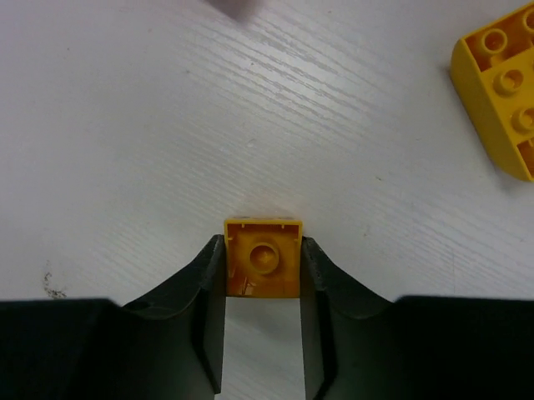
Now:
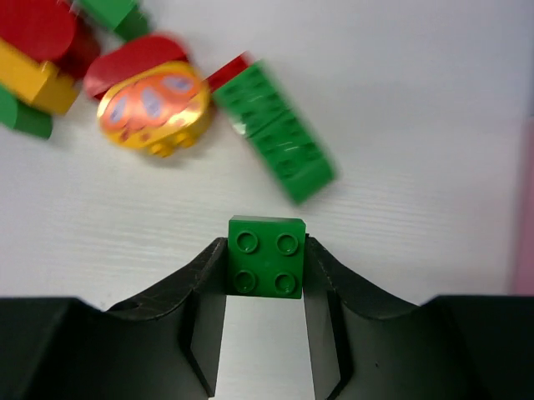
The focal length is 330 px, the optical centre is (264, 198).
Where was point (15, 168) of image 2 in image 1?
out of view
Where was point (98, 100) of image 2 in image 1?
out of view
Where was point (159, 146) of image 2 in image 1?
out of view
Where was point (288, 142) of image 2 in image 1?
out of view
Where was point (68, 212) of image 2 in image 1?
out of view
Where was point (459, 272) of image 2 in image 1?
out of view
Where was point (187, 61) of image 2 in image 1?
out of view
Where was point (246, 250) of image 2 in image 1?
moved
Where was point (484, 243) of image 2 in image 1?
out of view
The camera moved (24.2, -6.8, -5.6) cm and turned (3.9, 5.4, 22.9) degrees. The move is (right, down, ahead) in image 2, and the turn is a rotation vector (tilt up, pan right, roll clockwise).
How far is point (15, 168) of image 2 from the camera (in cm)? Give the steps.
Match in image 1: out of view, so can't triangulate
Depth by eye ≈ 21.1 cm
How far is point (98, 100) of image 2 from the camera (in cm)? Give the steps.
Match in image 1: out of view, so can't triangulate
Depth by eye ≈ 18.5 cm
